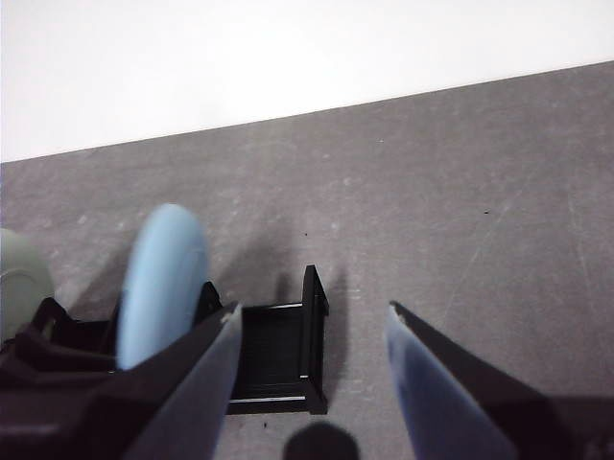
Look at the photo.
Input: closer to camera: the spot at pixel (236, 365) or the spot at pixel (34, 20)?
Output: The spot at pixel (236, 365).
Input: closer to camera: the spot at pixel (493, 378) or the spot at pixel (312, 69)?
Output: The spot at pixel (493, 378).
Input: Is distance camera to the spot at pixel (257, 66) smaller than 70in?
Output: Yep.
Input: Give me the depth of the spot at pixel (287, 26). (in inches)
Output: 26in.
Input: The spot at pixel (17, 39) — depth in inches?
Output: 27in.
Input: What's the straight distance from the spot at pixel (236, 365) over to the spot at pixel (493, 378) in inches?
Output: 3in.
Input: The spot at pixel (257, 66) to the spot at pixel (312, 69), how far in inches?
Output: 4in.
